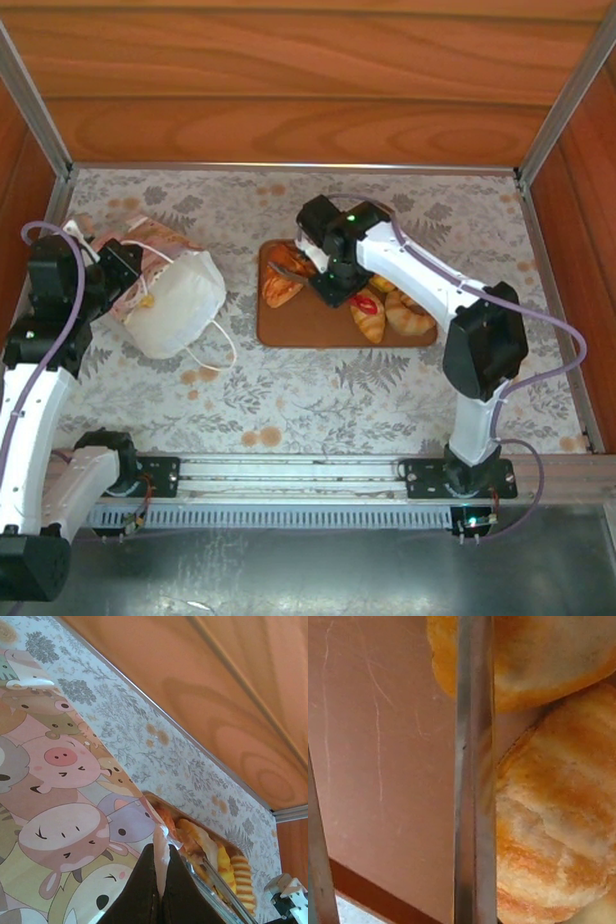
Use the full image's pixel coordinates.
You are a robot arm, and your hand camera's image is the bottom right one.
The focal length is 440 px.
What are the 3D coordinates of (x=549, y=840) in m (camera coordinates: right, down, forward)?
(0.033, 0.028, 0.174)

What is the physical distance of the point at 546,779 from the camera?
0.583 feet

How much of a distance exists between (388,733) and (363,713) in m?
0.014

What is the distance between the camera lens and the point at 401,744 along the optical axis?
19.4cm

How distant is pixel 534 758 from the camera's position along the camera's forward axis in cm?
18.3

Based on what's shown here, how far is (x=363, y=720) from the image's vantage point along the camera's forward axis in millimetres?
187

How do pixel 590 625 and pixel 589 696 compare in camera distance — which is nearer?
pixel 590 625

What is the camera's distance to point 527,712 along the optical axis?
0.201 metres

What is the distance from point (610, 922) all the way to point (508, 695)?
0.117 meters

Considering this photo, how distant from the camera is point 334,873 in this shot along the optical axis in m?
0.202

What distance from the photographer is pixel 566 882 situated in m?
0.176

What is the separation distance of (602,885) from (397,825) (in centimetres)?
9.2

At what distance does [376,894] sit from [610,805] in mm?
115

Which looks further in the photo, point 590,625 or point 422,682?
point 422,682

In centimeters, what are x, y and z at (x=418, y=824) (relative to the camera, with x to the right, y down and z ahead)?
(-2.1, 2.6, 20.7)

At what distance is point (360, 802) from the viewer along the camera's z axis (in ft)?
0.649

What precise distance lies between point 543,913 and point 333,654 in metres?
0.139

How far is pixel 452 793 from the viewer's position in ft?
0.674

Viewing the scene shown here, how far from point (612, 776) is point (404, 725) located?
87 millimetres

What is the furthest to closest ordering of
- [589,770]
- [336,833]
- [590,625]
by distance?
[336,833] > [589,770] > [590,625]

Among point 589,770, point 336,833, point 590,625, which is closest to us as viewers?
point 590,625

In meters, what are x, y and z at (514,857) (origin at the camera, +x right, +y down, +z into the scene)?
(0.020, 0.035, 0.175)
